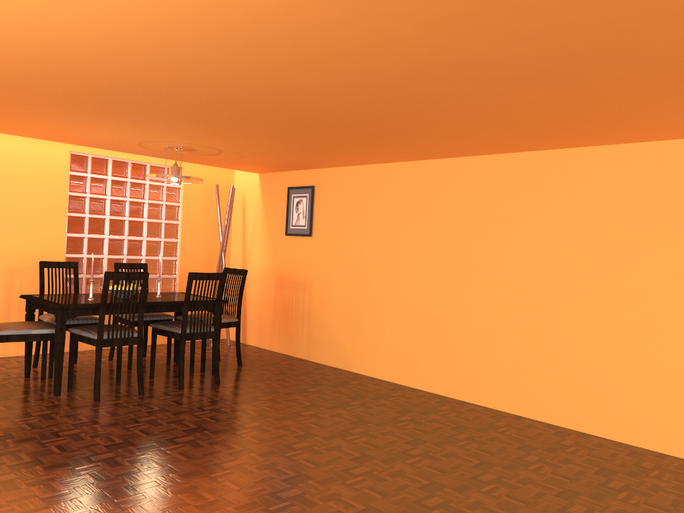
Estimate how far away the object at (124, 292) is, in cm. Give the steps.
Endpoints: (102, 292), (148, 290)
Actual span ≈ 33.4 cm
Span in the image = √((148 - 102)² + (292 - 290)²) = 46 px
Focal length ≈ 590 px
Distance from the camera = focal length · actual span / span in the image = 590 · 33.4 / 46 = 428.4 cm
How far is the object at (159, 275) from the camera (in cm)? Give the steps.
Endpoints: (160, 259), (158, 299)
Actual span ≈ 30.4 cm
Span in the image = √((160 - 158)² + (299 - 259)²) = 40 px
Distance from the camera = focal length · actual span / span in the image = 590 · 30.4 / 40 = 448.4 cm
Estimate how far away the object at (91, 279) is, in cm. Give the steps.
Endpoints: (92, 253), (90, 302)
Actual span ≈ 33.7 cm
Span in the image = √((92 - 90)² + (302 - 253)²) = 49 px
Distance from the camera = focal length · actual span / span in the image = 590 · 33.7 / 49 = 405.8 cm
